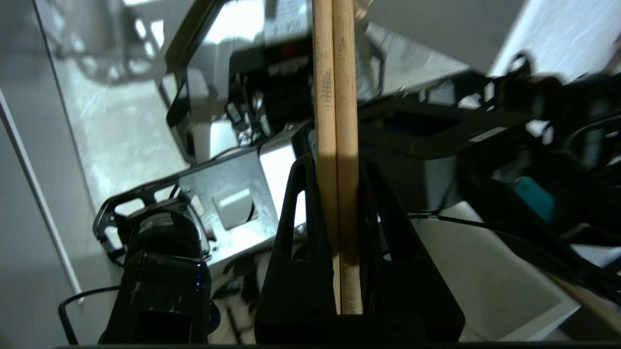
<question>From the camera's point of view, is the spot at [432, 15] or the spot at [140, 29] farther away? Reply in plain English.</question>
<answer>Depth comparison of the spot at [140, 29] and the spot at [432, 15]: the farther is the spot at [140, 29].</answer>
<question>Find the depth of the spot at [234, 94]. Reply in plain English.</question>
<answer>From the lens, the spot at [234, 94] is about 738 millimetres away.</answer>
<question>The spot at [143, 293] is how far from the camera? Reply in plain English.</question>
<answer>The spot at [143, 293] appears at a camera distance of 291 millimetres.</answer>
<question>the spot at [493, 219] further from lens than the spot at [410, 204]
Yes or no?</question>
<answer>no</answer>
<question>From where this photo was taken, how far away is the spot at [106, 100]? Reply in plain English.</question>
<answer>Seen from the camera, the spot at [106, 100] lies at a depth of 848 millimetres.</answer>
